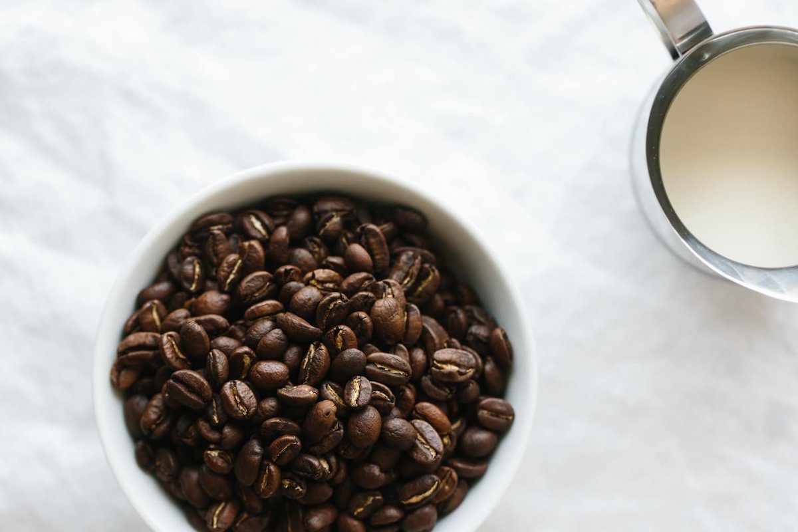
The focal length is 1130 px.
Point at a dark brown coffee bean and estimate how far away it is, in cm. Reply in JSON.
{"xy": [249, 462], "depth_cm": 26.8}
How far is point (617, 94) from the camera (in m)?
0.347
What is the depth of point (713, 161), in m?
0.316
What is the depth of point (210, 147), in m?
0.342
